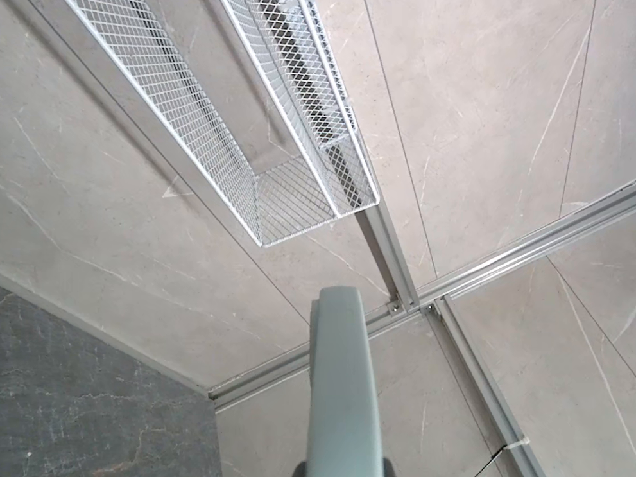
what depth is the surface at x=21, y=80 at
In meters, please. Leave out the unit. 0.392
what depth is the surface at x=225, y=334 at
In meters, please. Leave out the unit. 0.742
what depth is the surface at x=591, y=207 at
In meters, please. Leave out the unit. 0.782
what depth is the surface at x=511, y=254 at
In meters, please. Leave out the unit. 0.798
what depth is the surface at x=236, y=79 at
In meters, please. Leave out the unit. 0.441
